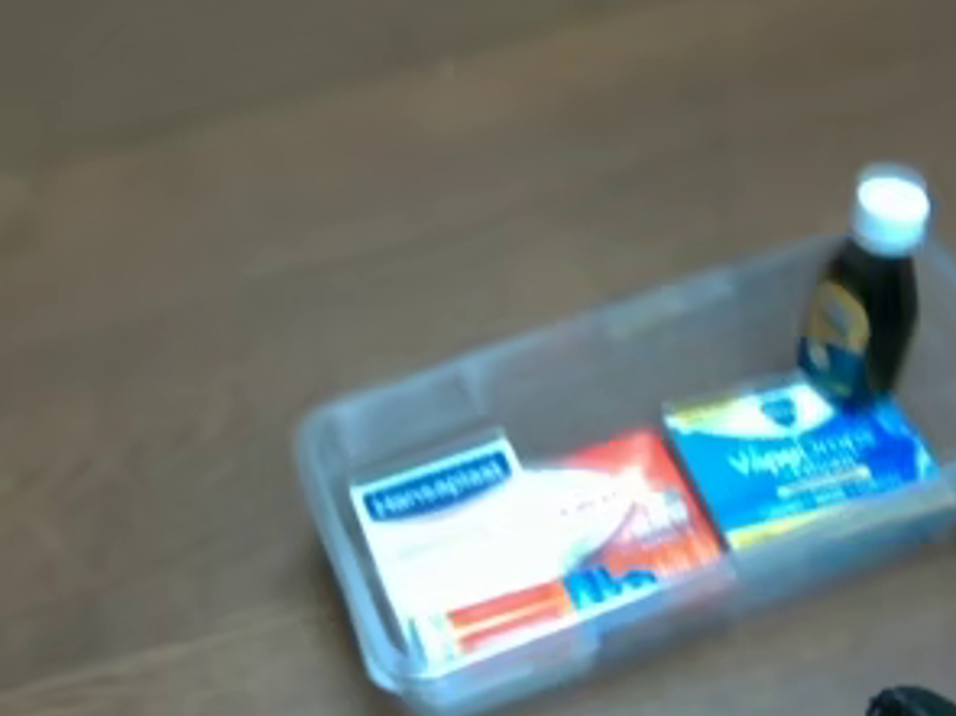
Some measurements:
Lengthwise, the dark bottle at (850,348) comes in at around 118 millimetres.
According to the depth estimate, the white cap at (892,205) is 460 millimetres from the camera.
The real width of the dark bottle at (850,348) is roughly 42 millimetres.
